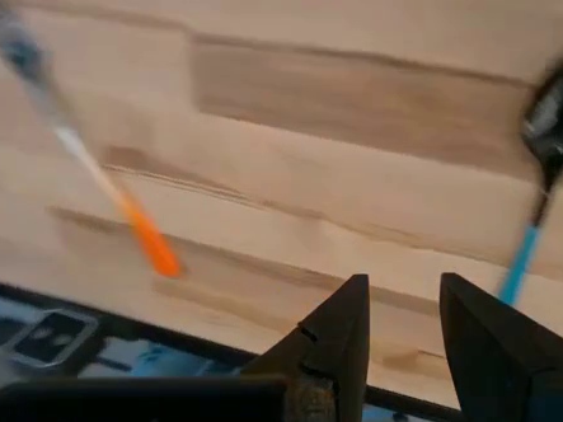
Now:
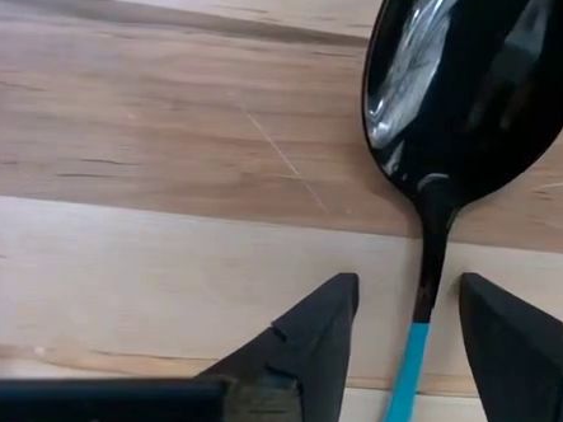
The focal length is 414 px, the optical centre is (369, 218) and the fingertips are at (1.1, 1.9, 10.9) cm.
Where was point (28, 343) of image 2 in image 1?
[326, 213]
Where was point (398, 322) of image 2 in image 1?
[522, 226]
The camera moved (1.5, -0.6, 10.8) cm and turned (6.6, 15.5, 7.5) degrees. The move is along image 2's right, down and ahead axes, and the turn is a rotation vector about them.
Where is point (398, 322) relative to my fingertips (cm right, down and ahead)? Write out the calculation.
In image 1: (522, 226)
Lens distortion: small
With the camera's turn undone = (522, 226) rotated by (-6.6, -15.5, -7.5) degrees = (407, 260)
Shift in y = 260 - 322 = -62 px
Pixels from centre = 260 - 218 = 42 px
Depth = (focal length × move down - pixels from centre × move ahead) / shift = (414 × (-0.6) - 42 × 10.8) / (-62) = (-248.4 - 453.6) / (-62) = -702 / (-62) = 11.3 cm
Right of the camera = (x - centre x) × depth / focal length = (398 - 369) × 11.3 / 414 = 0.8 cm
Down from the camera = (y - centre y) × depth / focal length = (322 - 218) × 11.3 / 414 = 2.8 cm
From the fingertips = (right, down, depth) - fingertips = (0.8, 2.8, 11.3) - (1.1, 1.9, 10.9) = (-0.3, 0.9, 0.4) cm
Would closing now pinch that exact spot? maybe
